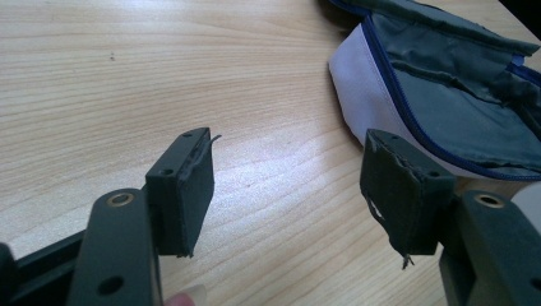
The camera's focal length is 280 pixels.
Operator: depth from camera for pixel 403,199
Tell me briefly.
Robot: Roughly 0.080 meters from the viewpoint.
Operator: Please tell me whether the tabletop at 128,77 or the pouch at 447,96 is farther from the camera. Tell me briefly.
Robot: The pouch is farther.
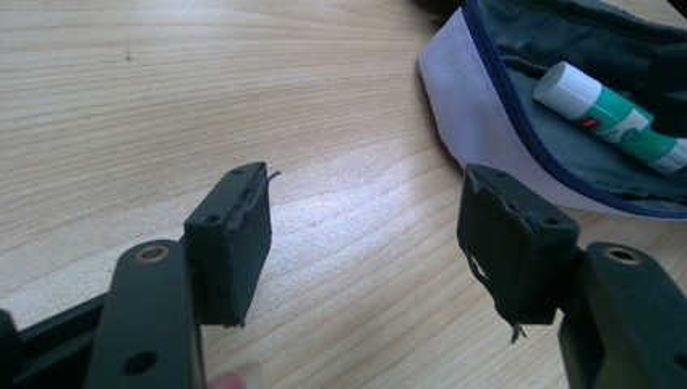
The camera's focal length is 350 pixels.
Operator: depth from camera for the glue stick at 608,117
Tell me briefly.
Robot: Roughly 0.207 meters from the viewpoint.
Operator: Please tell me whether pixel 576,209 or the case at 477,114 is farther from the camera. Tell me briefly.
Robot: Pixel 576,209 is farther.
